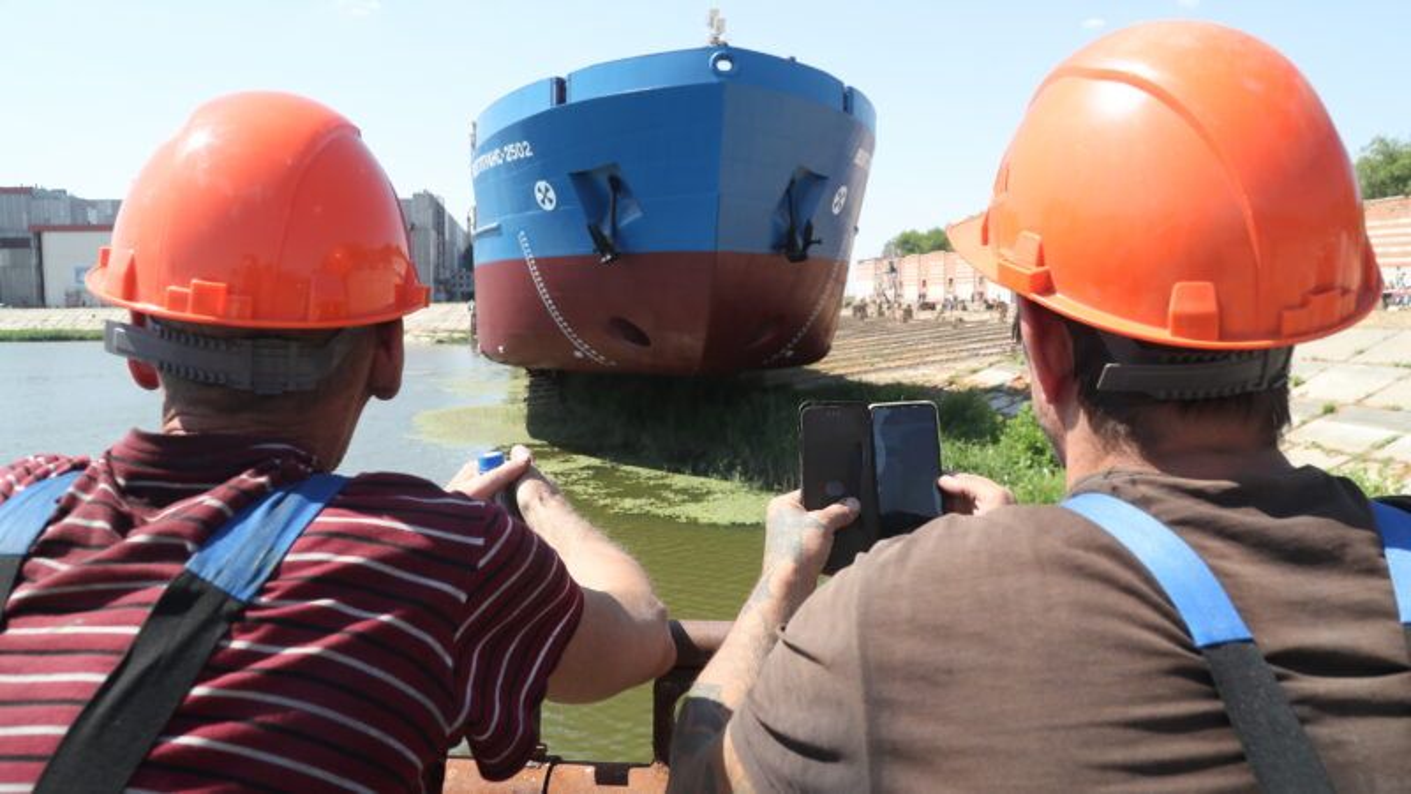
1. Need depth of the hard hat strap at 230,357 from the camera.
about 106.9 cm
2. Can you tell me whether the orange hard hat at 1179,198 or the black smartphone at 838,471 is closer to the camera?
the orange hard hat
3. Where along the depth axis is the spot at 552,584, counting from the camera?
about 105.6 cm
4. Tell me the distance from the viewpoint to the spot at 353,540.
about 100.5 cm
